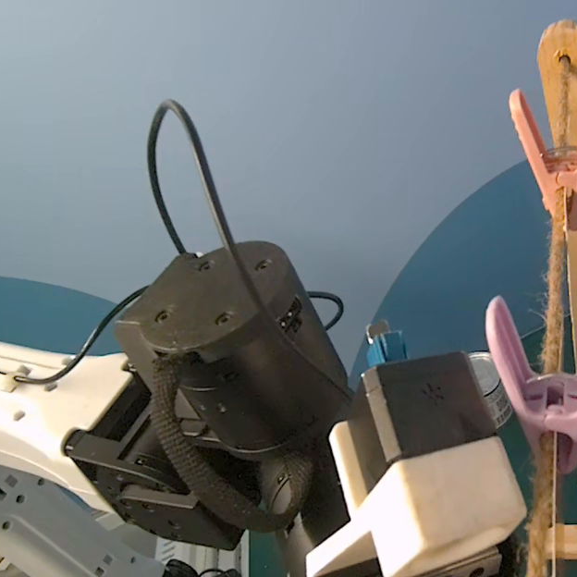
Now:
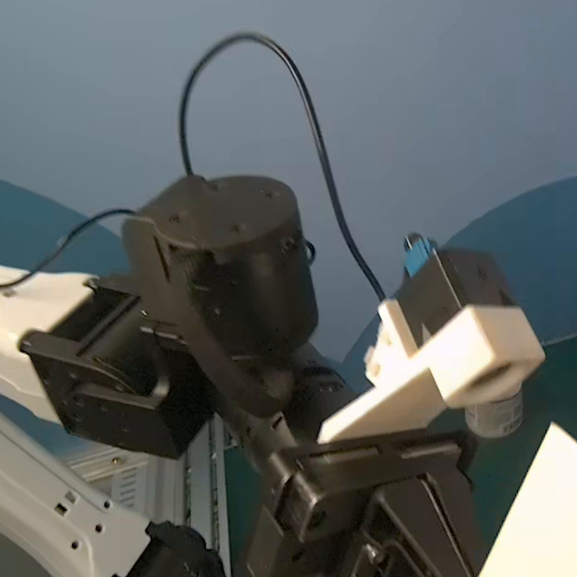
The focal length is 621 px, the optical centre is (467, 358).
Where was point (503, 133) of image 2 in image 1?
[446, 130]
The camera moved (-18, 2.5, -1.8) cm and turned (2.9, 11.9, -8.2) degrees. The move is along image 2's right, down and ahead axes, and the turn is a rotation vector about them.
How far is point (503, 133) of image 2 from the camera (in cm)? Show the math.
Match in image 1: (446, 130)
Lens distortion: small, but non-square pixels can throw off triangulation
Depth ≈ 72.3 cm
